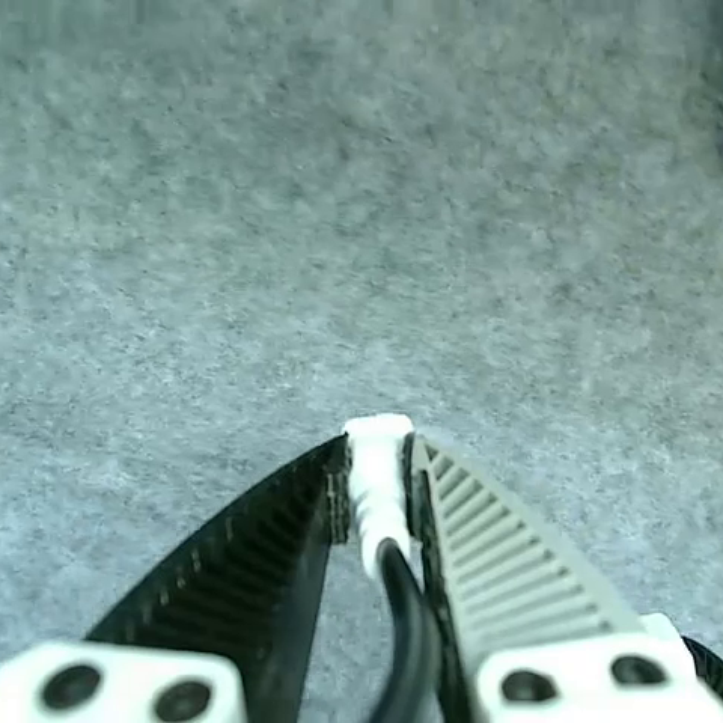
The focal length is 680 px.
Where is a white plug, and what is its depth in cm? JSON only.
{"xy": [374, 437], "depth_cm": 13.8}
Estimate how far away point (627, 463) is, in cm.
18.6
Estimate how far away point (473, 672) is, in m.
0.077
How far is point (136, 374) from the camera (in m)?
0.178
